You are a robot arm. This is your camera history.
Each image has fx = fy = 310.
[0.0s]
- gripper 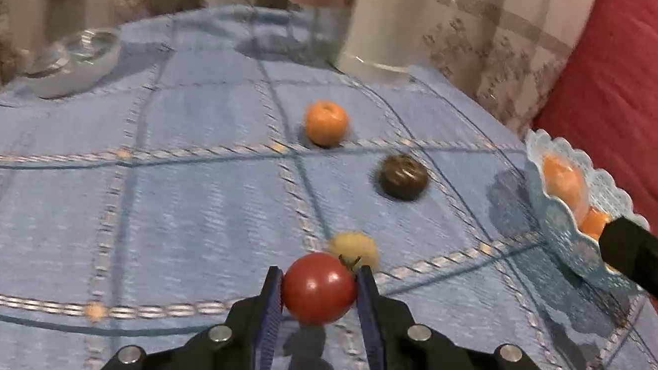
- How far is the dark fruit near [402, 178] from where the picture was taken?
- Depth: 0.221 m.
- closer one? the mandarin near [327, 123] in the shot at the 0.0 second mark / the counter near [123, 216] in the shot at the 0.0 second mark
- The counter is nearer the lens.
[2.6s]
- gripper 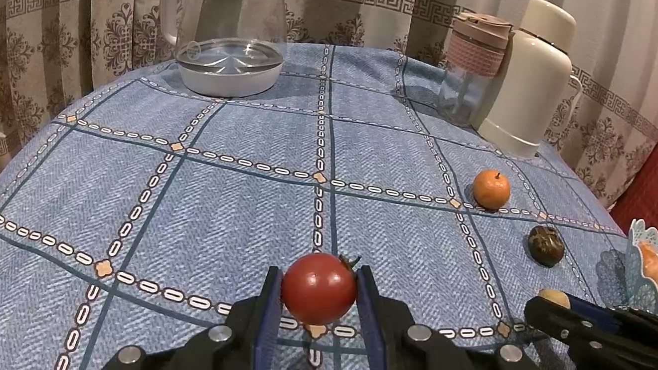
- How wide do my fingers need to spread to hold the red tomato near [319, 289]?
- Best guess: 0.030 m.
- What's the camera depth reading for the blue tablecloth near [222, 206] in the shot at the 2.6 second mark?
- About 0.208 m from the camera.
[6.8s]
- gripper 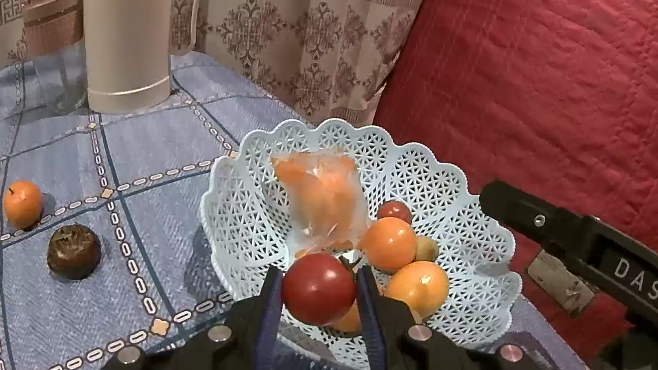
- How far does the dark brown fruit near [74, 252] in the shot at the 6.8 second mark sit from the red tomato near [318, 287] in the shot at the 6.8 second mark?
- The distance is about 0.165 m.
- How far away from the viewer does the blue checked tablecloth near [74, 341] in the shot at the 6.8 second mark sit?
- About 0.125 m.
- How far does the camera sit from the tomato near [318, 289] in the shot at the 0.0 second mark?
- Somewhere near 0.111 m.
